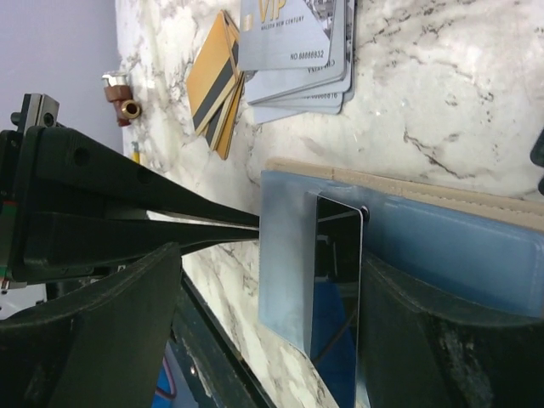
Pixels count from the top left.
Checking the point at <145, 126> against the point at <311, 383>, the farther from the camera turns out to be the point at <145, 126>.
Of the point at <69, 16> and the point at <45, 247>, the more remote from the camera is the point at <69, 16>.
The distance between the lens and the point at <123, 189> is 15.2cm.
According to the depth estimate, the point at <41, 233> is 12.4cm from the camera.
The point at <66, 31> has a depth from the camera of 57.9cm.
